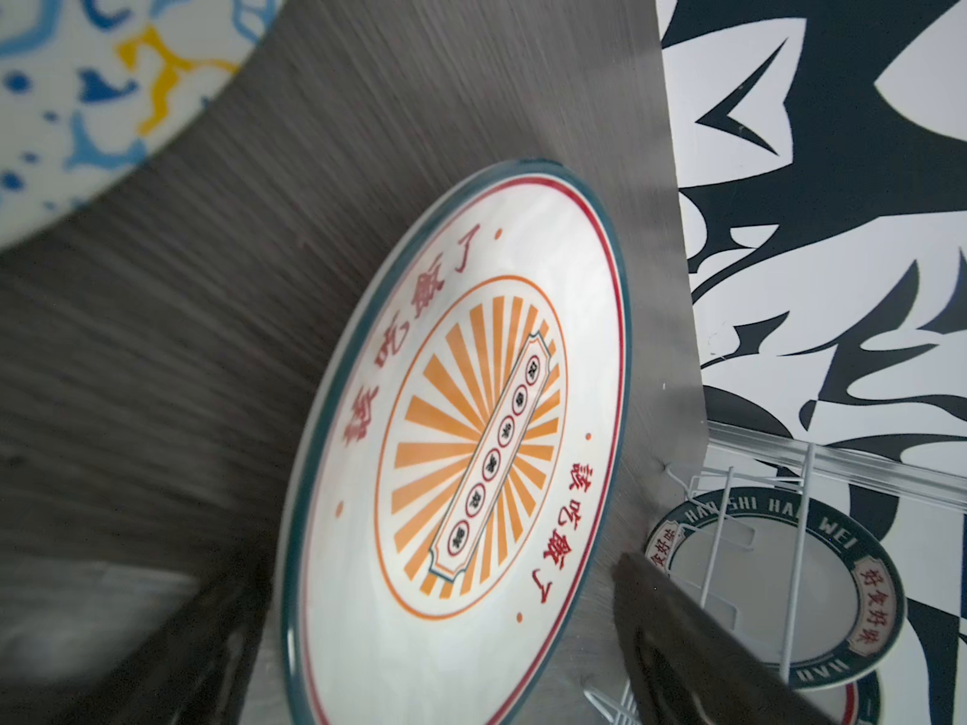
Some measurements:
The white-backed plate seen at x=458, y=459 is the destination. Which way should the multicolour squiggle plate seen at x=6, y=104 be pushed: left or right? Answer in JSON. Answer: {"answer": "right"}
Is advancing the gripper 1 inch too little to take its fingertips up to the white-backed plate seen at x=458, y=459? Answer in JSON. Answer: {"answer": true}
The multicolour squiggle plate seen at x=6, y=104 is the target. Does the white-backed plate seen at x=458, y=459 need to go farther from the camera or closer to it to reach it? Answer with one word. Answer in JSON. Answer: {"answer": "closer"}
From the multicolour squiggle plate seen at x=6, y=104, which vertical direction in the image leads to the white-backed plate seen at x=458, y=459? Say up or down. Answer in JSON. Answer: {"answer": "down"}
